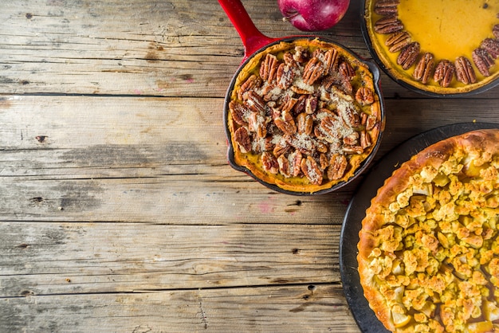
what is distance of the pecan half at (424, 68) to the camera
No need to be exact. 63 cm
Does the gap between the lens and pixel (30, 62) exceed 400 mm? Yes
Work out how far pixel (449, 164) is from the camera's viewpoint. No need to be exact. 59 cm
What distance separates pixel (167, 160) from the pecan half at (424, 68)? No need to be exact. 31 cm
